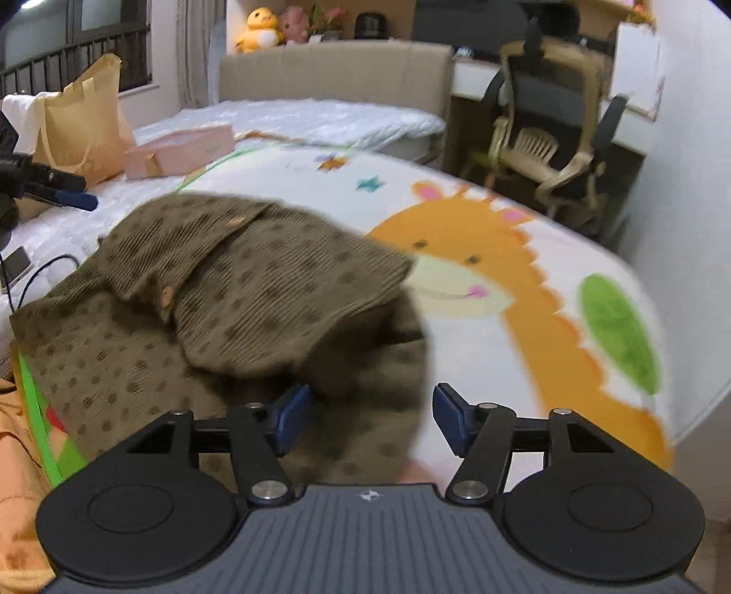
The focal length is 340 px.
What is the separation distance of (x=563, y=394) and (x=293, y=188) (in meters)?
0.436

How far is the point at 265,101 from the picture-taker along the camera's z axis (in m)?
1.561

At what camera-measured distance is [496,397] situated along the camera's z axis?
0.214m

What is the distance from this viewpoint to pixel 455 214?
0.428m

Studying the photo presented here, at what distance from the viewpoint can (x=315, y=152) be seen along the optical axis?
1.933 feet

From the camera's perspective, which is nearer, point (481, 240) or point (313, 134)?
point (481, 240)

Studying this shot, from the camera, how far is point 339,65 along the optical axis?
1.370 meters

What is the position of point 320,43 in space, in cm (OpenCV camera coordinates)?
(-25.9, -138.5, 135.5)

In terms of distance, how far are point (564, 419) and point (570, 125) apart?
1415 millimetres

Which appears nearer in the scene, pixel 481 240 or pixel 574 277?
pixel 574 277

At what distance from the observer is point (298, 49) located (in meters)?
1.412

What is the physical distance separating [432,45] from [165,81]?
2.306 meters

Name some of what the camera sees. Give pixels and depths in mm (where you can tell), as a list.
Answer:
- cartoon play mat (526, 329): 264 mm
- yellow tote bag (82, 128)
- brown corduroy garment (256, 293)
- pink box (183, 149): 549 mm
- office chair (544, 151): 1036 mm

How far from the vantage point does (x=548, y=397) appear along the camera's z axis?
0.211 m

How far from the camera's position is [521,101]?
3.659ft

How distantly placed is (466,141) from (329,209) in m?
1.460

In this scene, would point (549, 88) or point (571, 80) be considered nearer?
point (571, 80)

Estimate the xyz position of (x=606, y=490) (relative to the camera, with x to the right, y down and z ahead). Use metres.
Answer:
(0.046, 0.035, 0.049)
